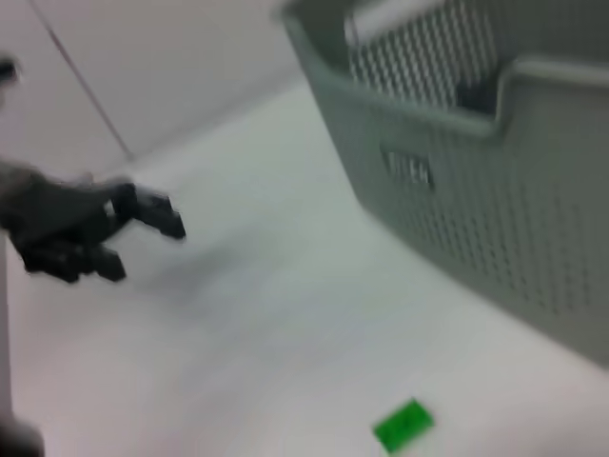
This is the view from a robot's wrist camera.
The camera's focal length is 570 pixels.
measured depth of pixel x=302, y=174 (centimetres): 65
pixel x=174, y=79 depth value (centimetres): 82
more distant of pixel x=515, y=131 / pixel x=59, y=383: pixel x=59, y=383
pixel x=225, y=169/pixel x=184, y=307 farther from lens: pixel x=225, y=169
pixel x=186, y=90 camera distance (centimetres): 83
